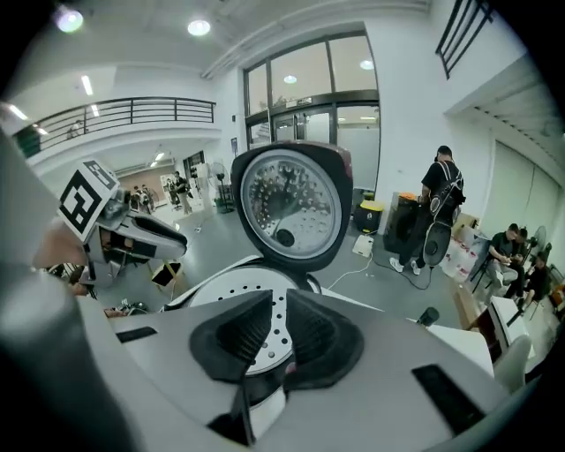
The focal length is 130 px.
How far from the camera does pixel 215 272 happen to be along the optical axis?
1585 millimetres

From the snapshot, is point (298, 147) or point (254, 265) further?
point (254, 265)

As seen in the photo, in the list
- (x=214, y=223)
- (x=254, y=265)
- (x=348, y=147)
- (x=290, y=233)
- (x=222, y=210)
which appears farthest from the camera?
(x=222, y=210)

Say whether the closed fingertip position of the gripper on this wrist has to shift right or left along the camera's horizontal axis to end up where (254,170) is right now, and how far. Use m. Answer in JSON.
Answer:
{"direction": "left", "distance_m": 0.046}

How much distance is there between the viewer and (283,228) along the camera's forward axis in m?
0.298

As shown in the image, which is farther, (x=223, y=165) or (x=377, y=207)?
(x=223, y=165)

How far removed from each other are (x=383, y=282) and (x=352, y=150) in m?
2.446

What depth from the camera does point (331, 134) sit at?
2417 mm

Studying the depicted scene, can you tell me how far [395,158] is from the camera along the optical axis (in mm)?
1780

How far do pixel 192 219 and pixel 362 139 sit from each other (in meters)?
4.608

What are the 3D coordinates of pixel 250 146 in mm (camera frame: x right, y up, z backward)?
(-919, 2308, -3688)

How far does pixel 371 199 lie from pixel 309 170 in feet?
9.935

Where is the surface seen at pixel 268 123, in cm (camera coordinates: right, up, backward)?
(-30.3, 259.0, -298.5)

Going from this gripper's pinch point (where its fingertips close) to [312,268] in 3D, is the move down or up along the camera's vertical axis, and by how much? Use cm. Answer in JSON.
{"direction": "down", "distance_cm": 4.7}

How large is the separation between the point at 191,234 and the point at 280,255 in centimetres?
297.4

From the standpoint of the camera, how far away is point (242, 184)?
0.289 meters

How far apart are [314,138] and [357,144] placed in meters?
0.930

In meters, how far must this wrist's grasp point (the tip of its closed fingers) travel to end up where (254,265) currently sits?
0.252

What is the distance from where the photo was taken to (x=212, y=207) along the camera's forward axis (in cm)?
439.2

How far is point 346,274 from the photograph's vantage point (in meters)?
1.433

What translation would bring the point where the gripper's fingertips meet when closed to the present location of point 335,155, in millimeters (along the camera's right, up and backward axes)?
(81, 143, -54)

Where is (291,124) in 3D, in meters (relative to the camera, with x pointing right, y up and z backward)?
(0.270, 2.351, -2.775)

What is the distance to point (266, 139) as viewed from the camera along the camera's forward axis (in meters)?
3.302

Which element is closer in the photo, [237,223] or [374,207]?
[374,207]

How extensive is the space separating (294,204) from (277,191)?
43mm

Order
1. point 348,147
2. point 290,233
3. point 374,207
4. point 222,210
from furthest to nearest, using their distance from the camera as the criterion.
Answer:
point 222,210
point 348,147
point 374,207
point 290,233

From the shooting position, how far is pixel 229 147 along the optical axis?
364.6cm
